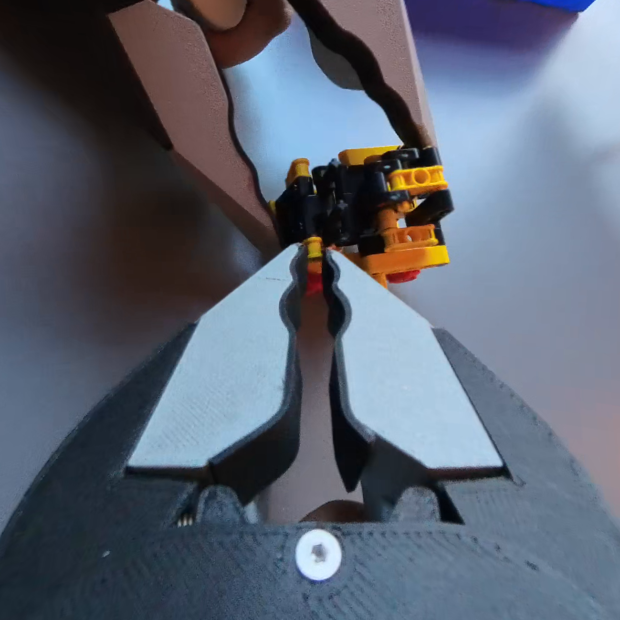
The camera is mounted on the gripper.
1. What depth does the camera see point (285, 340) at? No need to be exact. Say it as you would aloud.
nine centimetres
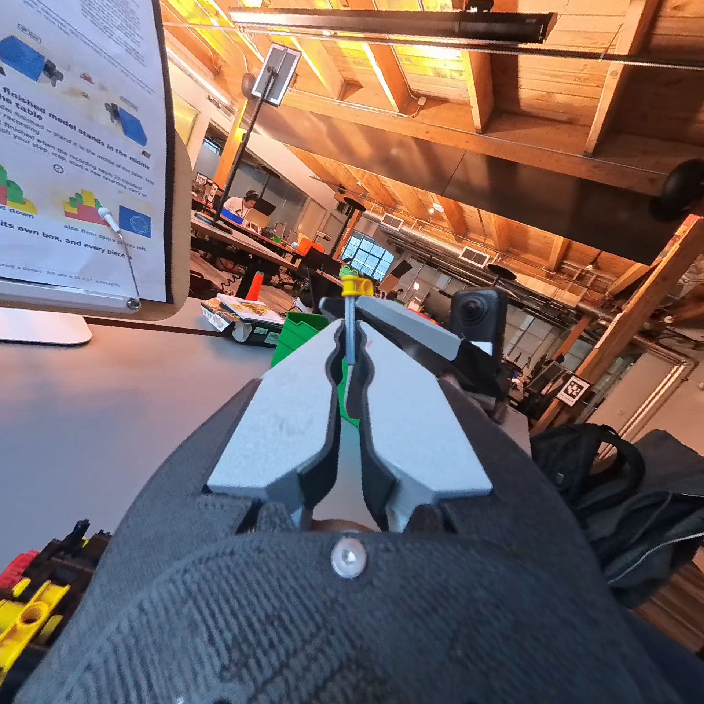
2. What depth does the camera see the instruction sheet at (76, 152) at? No need to be exact. Say it as you would aloud.
twenty-seven centimetres
